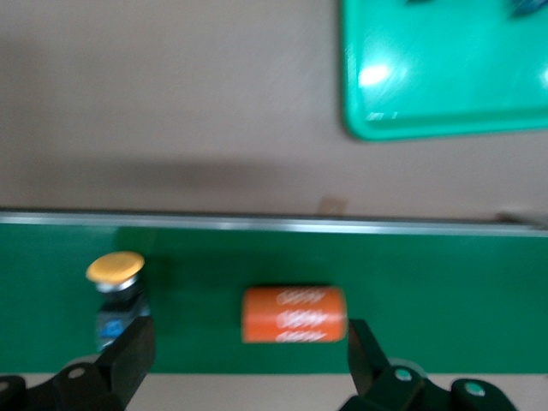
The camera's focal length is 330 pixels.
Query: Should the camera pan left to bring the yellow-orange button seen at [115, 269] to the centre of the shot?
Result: yes
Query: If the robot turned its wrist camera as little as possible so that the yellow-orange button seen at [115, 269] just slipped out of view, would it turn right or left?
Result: right
